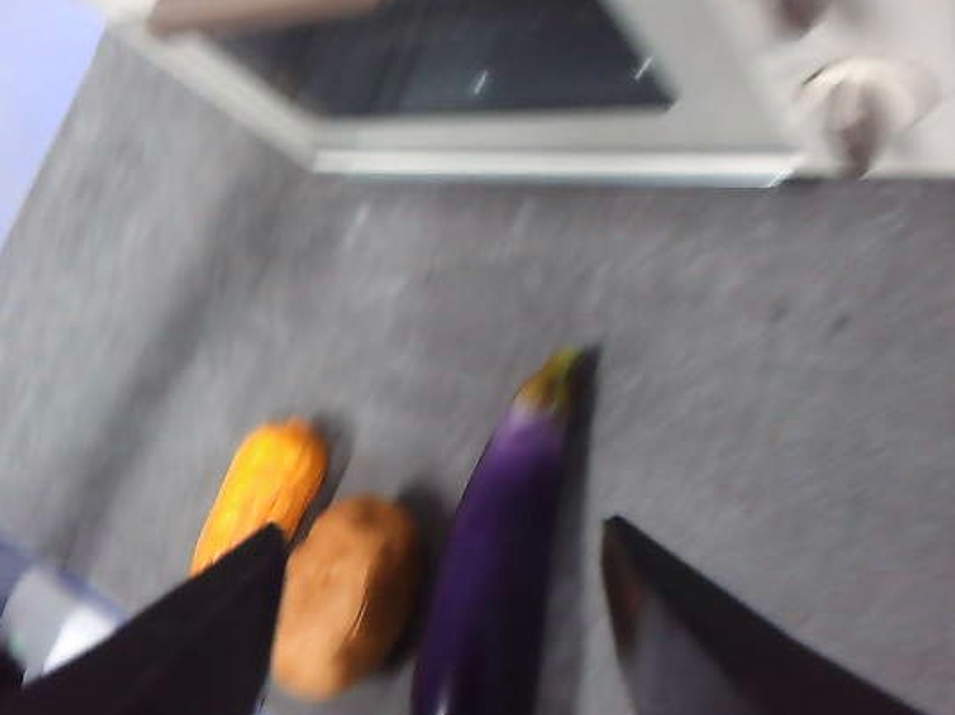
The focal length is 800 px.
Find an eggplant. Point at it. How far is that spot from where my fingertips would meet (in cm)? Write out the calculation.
Where the fingertips would meet: at (448, 546), depth ≈ 12.3 cm
Eggplant: at (481, 642), depth ≈ 31.6 cm
Forward = object depth - fingertip depth = 31.6 - 12.3 = 19.3 cm
Right of the fingertips ≈ 1.5 cm
Down from the fingertips ≈ 8.4 cm
Total distance = √(forward² + right² + down²) = √(19.3² + 1.5² + 8.4²) = 21.1 cm
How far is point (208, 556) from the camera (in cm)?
42.3
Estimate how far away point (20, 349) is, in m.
0.715
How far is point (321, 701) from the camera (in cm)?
39.7
